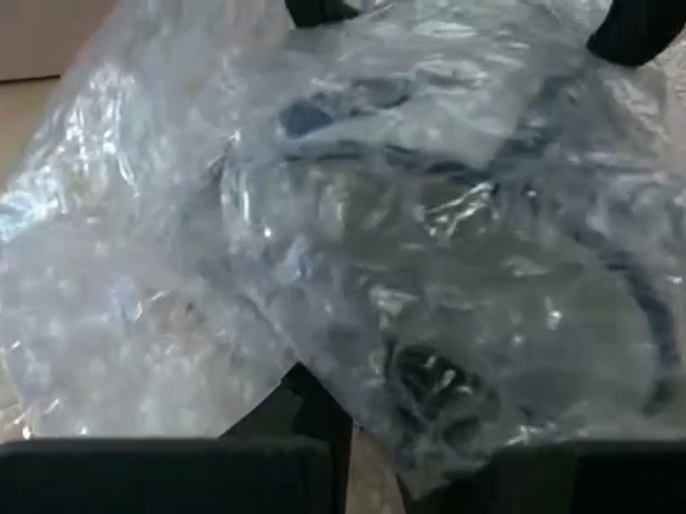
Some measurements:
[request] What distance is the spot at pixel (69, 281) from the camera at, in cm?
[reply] 14.9
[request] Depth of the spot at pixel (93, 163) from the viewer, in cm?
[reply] 17.8
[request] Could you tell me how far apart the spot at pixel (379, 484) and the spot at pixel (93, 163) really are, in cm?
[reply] 15.7
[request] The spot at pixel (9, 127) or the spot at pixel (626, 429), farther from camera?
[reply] spot at pixel (9, 127)
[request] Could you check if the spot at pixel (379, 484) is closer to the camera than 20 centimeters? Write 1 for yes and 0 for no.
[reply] 1
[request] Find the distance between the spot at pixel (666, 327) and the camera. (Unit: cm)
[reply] 11.7
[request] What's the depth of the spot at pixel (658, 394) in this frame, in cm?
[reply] 11.1
